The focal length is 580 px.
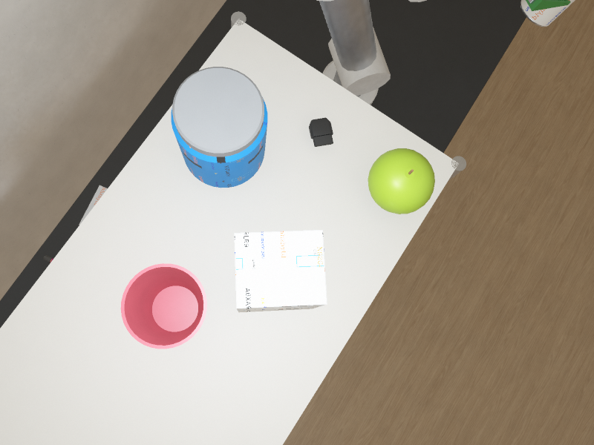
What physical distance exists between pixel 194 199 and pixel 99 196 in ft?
1.60

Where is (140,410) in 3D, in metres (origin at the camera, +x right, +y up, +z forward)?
(-0.153, -0.185, 0.565)

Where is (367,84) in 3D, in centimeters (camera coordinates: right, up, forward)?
(12.2, 24.1, 100.4)

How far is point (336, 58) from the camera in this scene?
1001mm

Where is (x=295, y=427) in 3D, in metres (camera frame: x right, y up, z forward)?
(-0.003, -0.641, 1.800)

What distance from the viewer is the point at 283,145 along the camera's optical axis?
2.055 feet

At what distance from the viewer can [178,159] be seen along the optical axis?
0.61 meters

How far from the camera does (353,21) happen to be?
2.588ft

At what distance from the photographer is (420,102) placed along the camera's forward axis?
1.14 metres

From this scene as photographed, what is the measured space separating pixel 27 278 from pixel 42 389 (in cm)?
51.8

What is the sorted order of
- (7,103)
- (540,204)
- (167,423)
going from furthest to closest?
(540,204), (7,103), (167,423)

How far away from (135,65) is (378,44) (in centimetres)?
60.0

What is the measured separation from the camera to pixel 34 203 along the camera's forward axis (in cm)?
125.9

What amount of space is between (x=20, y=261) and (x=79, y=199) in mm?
428

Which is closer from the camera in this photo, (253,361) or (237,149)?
(237,149)

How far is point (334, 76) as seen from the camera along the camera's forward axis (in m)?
1.10

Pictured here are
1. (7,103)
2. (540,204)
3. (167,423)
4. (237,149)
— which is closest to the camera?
(237,149)

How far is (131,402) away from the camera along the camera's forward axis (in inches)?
22.28

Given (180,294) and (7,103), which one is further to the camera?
(7,103)

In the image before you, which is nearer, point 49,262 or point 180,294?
point 180,294

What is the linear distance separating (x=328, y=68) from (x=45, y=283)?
0.71 metres

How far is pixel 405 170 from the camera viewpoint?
0.57 m

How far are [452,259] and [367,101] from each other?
99.3 centimetres
